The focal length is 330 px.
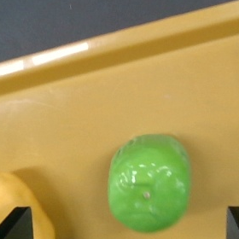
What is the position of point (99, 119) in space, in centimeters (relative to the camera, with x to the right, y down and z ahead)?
(-1.8, 0.0, 30.8)

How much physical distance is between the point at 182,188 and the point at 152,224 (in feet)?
0.108

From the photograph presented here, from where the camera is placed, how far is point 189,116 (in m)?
0.297

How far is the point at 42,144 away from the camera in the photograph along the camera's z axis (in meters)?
0.317

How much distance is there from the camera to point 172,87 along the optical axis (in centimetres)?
29.7

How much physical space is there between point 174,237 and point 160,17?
20.3 cm

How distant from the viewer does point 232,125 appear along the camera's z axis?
29.2cm

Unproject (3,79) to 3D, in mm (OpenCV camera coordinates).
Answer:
(-103, -36, 300)

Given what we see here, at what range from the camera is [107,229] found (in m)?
0.316

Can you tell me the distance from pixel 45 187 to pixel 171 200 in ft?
0.451

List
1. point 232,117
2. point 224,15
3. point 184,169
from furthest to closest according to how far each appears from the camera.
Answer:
point 232,117 > point 224,15 > point 184,169

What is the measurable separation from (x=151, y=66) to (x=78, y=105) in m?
0.077

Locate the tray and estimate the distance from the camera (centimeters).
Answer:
(211, 84), 29.1 centimeters

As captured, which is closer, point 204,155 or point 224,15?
point 224,15

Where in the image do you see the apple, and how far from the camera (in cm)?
[150, 182], 23.1 cm

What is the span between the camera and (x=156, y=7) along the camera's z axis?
29.3 centimetres

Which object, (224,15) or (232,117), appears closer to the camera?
(224,15)

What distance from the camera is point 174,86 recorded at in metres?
0.296

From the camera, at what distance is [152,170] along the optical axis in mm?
232
